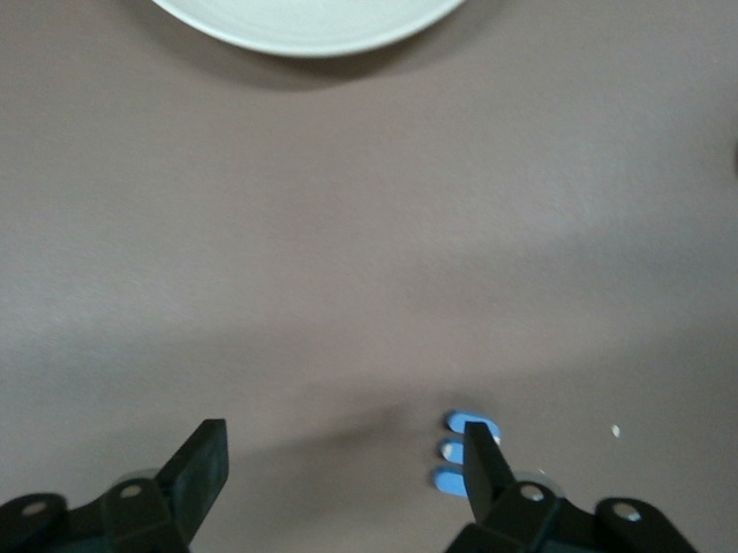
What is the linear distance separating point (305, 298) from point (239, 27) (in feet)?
0.389

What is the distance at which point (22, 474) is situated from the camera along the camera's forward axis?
199 millimetres

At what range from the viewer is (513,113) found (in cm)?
20.7

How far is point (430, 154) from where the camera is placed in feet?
0.674

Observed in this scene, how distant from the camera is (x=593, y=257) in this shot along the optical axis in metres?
0.208

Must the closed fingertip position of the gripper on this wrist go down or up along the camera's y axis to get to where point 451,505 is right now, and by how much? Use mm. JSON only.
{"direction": "down", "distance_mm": 41}

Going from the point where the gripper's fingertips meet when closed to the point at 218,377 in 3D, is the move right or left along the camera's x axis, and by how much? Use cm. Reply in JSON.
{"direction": "left", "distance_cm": 6.0}

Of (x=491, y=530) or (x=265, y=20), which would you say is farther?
(x=265, y=20)

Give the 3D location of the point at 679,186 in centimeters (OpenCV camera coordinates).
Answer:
(14.5, -4.5, 20.9)

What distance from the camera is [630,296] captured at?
20.8 centimetres

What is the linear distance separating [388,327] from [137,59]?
167mm

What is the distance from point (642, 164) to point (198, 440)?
22.1cm

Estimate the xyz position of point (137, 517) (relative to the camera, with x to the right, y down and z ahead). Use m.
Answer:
(-0.050, 0.051, 0.095)

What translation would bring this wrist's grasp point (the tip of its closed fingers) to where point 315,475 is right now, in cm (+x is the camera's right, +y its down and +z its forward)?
(-1.6, 2.6, 3.9)

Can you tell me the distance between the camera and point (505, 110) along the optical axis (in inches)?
8.13

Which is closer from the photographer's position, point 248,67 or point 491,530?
point 491,530

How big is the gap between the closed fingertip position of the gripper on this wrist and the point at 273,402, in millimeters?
52

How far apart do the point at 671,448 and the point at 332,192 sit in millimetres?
199

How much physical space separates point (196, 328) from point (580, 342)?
177 millimetres

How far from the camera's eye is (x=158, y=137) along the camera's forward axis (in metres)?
0.202

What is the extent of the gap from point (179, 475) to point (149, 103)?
0.165 meters

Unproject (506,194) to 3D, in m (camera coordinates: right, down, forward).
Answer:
(0.062, -0.040, 0.207)

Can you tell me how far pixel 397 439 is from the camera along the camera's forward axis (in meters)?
0.204

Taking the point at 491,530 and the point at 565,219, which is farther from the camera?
the point at 565,219

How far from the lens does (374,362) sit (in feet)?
0.670
